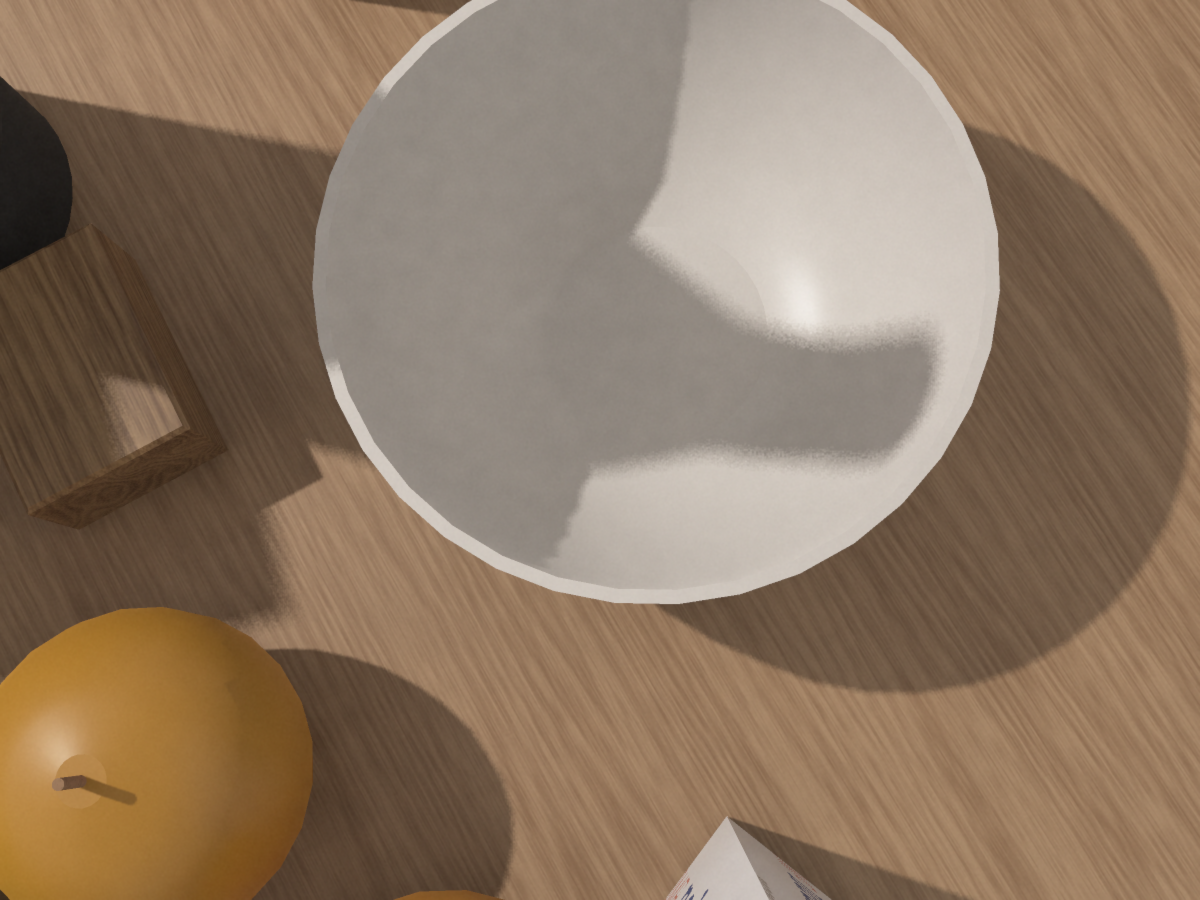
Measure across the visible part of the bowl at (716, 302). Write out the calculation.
Physical size ≈ 15.0 cm
Edges: (314, 302), (997, 302)
Apparent size = 997 - 314 = 683 px
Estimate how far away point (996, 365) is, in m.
0.347
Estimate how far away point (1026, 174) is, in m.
0.357
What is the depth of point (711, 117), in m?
0.342
